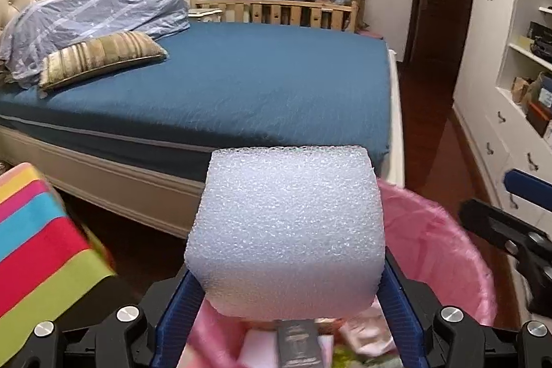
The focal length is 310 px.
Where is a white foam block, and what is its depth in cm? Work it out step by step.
Position in the image: (285, 238)
Opposite edges: (189, 235), (383, 231)
Span in the image = sqrt((383 - 189)**2 + (235 - 231)**2) = 194 px
Real span ~ 6.3 cm
Distance from the camera = focal length * real span / span in the image = 310 * 6.3 / 194 = 10.1 cm
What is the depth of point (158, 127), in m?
0.737
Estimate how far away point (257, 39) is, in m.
1.509
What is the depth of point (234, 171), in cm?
11.0
